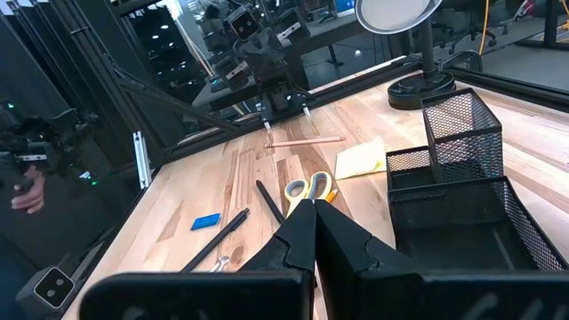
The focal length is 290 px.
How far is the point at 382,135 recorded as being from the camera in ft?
1.641

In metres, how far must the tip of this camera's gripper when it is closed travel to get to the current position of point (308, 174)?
0.364

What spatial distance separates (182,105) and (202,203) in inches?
12.29

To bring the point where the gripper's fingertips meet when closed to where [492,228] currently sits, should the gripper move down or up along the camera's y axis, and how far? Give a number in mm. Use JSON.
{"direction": "down", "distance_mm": 44}

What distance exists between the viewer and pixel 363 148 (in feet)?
1.549

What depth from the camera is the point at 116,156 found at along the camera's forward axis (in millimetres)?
787

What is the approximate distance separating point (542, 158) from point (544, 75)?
273.0 cm

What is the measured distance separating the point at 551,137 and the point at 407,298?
17.14 inches

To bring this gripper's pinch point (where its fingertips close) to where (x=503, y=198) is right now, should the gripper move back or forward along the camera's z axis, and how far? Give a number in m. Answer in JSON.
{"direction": "forward", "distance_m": 0.147}

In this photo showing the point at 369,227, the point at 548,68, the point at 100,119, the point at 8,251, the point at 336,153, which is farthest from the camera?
the point at 548,68

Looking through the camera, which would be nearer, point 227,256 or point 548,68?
point 227,256

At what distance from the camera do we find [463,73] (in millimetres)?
582

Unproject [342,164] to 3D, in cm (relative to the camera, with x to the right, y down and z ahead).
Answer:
(8.4, 0.6, 45.7)

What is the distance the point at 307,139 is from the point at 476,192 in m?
0.372

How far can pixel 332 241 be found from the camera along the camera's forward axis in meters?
0.075

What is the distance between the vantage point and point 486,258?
24.4 centimetres

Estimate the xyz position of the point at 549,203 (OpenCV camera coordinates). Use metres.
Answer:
(0.247, 0.041, 0.272)

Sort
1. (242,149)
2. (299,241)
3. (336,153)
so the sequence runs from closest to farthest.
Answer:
(299,241) < (336,153) < (242,149)

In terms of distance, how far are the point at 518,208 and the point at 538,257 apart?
0.041 meters

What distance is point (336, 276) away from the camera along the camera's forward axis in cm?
7.4

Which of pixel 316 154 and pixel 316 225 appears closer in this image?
pixel 316 225

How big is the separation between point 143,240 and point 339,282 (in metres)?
0.480

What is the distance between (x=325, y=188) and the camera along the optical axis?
0.397 metres

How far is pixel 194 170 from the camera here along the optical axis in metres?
0.664

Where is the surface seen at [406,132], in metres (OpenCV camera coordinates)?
(0.195, -0.047, 0.480)

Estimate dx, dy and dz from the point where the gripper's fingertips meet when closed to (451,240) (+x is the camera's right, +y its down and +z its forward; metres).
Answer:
(0.142, 0.057, 0.162)

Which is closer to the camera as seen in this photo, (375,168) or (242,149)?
(375,168)
